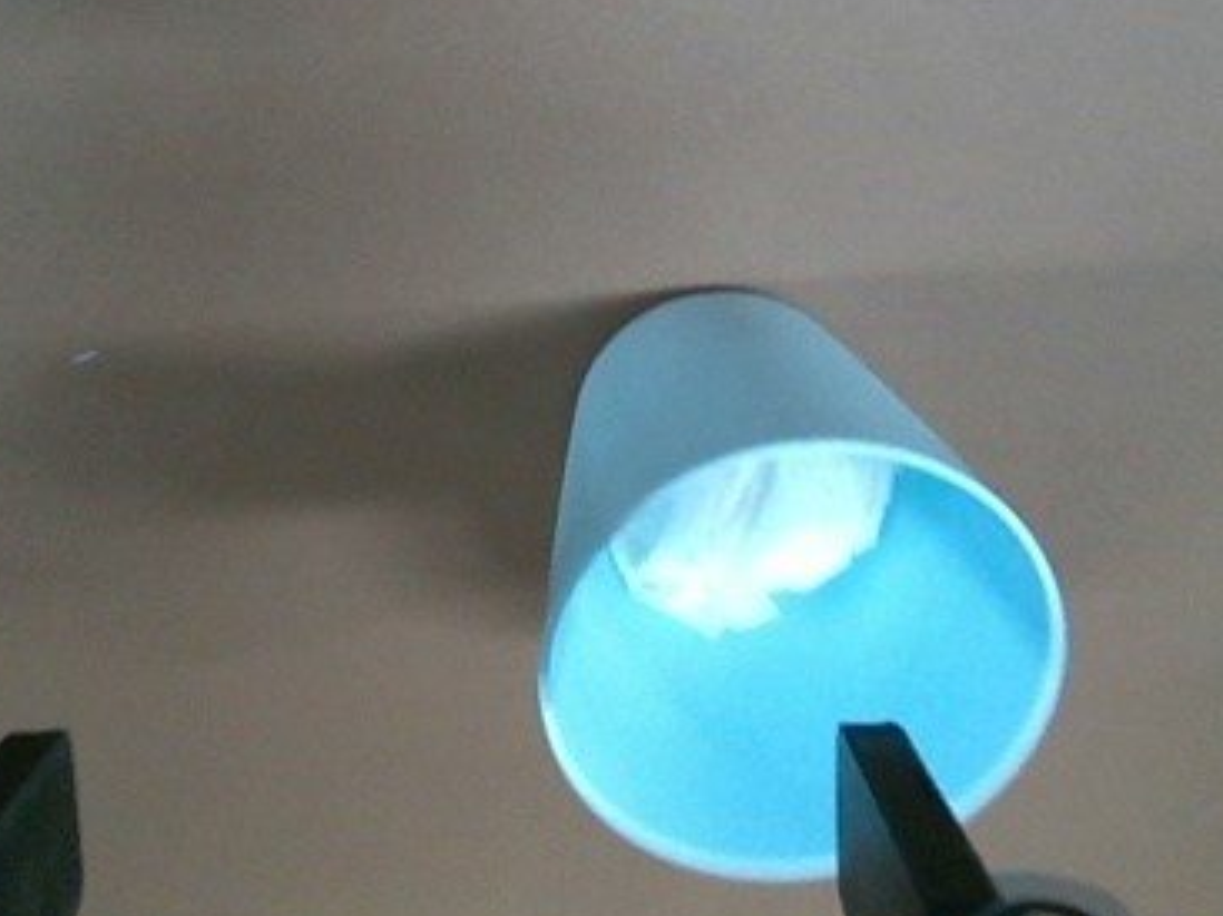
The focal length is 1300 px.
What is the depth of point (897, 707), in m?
0.212
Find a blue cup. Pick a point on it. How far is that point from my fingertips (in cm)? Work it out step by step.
Where the fingertips would meet: at (461, 743), depth ≈ 16.4 cm
Blue cup: at (786, 566), depth ≈ 24.2 cm
Forward = object depth - fingertip depth = 24.2 - 16.4 = 7.8 cm
Right of the fingertips ≈ 5.6 cm
Down from the fingertips ≈ -0.5 cm
Straight-line distance = √(forward² + right² + down²) = √(7.8² + 5.6² + (-0.5)²) = 9.6 cm
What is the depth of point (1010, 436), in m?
0.262
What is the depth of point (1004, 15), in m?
0.229
